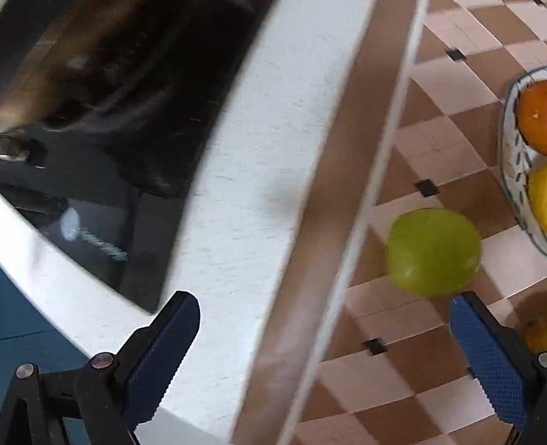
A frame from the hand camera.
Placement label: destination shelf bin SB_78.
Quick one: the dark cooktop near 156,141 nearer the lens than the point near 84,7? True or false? false
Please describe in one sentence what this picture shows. The picture shows a kitchen counter viewed from above, with a round green fruit on a brown and cream tiled area, part of a bowl of fruit at the right, a dark cooktop at the upper left, and dark gripper fingers at the lower edge.
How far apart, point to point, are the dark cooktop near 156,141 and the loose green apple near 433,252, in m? approximately 0.241 metres
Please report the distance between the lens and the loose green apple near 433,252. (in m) approximately 0.158 metres
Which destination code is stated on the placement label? The stated destination code is SB_78.
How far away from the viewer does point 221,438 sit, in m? approximately 0.240 metres
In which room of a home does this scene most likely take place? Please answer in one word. Kitchen
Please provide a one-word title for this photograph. Countertop
